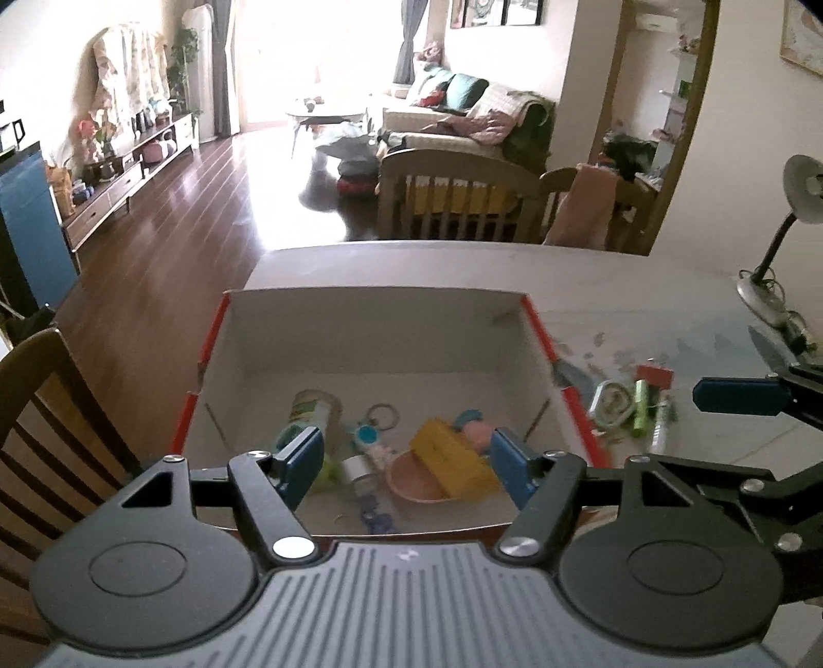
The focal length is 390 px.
<question>Along the image's horizontal, which way should someone push the green tube to move it toward the yellow block at (444,450), left or right?
a) right b) left</question>
<answer>b</answer>
<question>Which direction, right or left as seen by the camera, moves the green tube horizontally farther from the yellow block at (444,450)?
a) right b) left</question>
<answer>a</answer>
